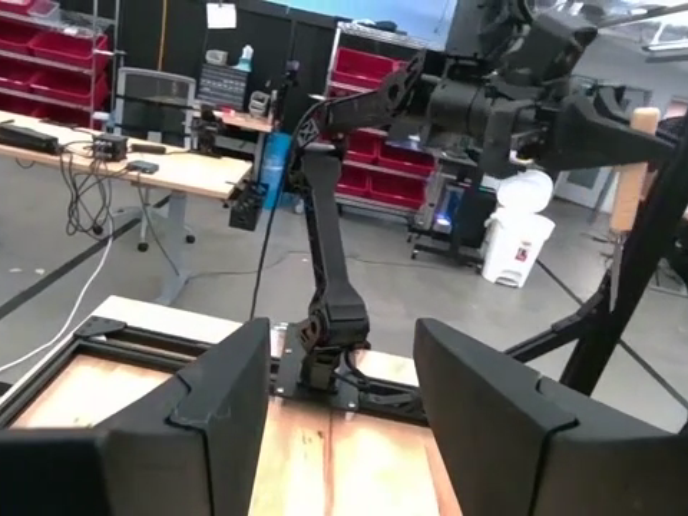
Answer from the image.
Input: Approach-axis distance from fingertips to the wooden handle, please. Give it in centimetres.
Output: Measured along the approach axis, the fingertips are short of the wooden handle by 26.0 centimeters.
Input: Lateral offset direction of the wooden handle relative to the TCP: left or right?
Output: The side of the gripper that the wooden handle is on is the right.
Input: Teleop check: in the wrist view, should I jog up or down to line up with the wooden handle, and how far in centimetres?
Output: The gripper's vertical error to the wooden handle, expressed in its own frame, is 3.9 centimeters up.
